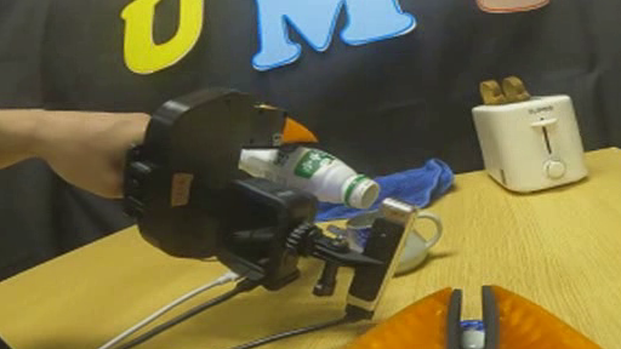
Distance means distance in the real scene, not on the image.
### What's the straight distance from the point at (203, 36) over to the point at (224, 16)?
~75 millimetres

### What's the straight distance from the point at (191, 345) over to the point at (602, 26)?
~842 millimetres

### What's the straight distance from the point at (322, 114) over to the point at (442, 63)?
~264 millimetres

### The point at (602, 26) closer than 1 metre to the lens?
yes

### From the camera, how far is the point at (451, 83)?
Somewhere near 699 millimetres.

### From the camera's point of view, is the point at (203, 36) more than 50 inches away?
no

